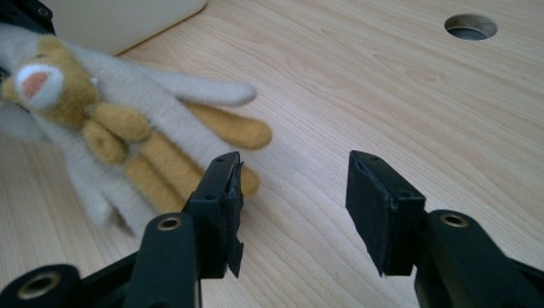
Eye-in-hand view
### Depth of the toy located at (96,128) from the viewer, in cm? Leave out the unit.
15.9

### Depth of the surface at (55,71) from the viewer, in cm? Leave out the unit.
14.9

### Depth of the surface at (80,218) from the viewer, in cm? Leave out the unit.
22.8

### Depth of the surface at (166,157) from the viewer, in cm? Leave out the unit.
16.3

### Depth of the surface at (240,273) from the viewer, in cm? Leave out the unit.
18.7

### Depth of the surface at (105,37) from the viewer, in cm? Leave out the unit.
33.6

